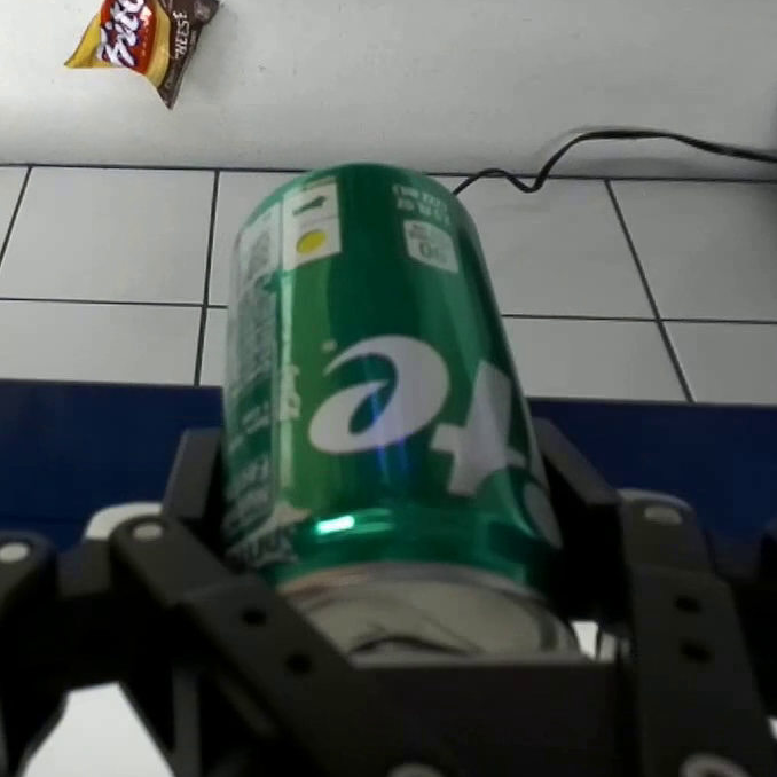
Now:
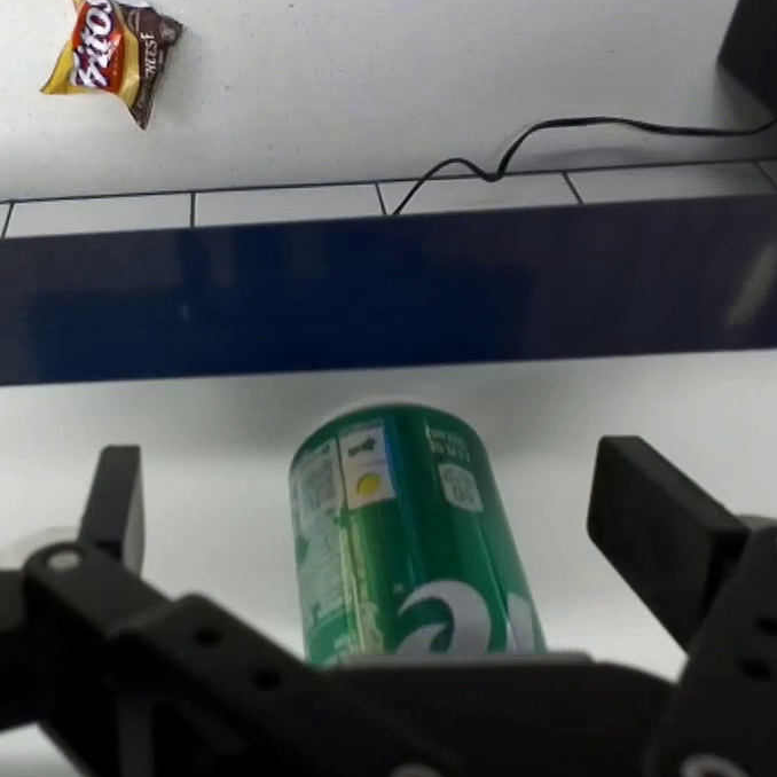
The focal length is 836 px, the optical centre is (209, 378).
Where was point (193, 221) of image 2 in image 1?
[214, 204]
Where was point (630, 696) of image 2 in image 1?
on the gripper
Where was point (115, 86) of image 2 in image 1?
[142, 66]
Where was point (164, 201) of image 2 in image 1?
[186, 178]
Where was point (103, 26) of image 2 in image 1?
[134, 3]
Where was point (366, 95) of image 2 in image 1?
[407, 88]
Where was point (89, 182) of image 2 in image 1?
[111, 153]
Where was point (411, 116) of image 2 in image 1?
[453, 112]
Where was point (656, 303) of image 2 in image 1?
hidden
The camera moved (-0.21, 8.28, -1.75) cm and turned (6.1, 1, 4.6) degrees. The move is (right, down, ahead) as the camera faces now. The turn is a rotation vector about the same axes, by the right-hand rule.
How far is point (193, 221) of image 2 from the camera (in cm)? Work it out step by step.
Match in image 1: (214, 204)
Lens distortion: small
With the camera's turn undone = (214, 204) rotated by (-6.1, -1, -4.6) degrees = (189, 296)
Parallax in y = 296 - 221 = 75 px
Pixels from centre = 296 - 378 = -82 px
Depth = (focal length * move down - pixels from centre * move ahead) / parallax = (836 * 8.28 - (-82) * (-1.75)) / 75 = (6922.08 - 143.5) / 75 = 6778.58 / 75 = 90.4 cm
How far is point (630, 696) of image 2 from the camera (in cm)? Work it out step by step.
Match in image 1: it moves with the camera, so can't triangulate
Depth: about 8.8 cm
